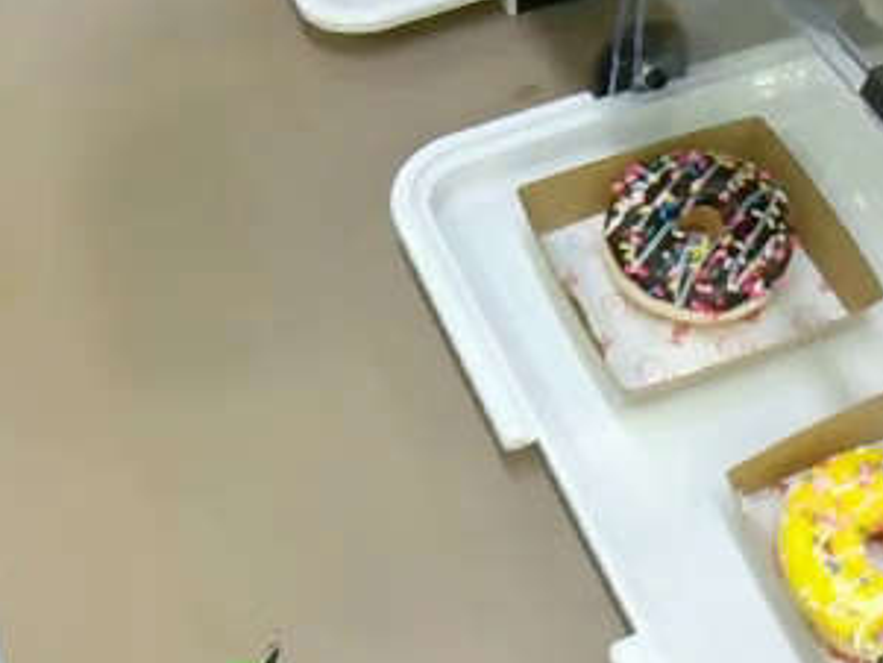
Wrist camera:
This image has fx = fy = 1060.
width of the chocolate donut seen at (702, 236)? Answer in cm. No need to be exact. Number only. Answer: 9
Depth estimate for the chocolate donut seen at (702, 236), please. Answer in cm. No need to be exact. Number only. Answer: 51
